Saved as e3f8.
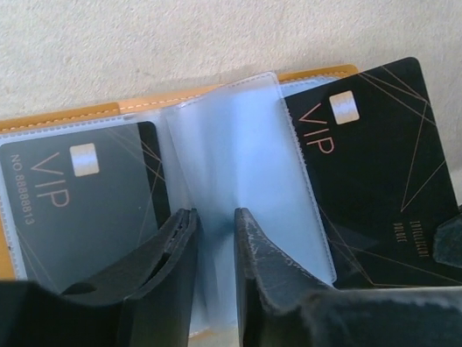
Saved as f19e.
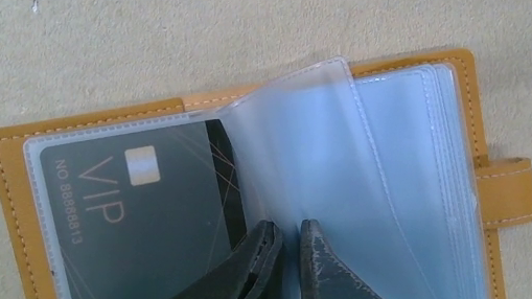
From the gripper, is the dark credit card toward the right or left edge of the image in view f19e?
left
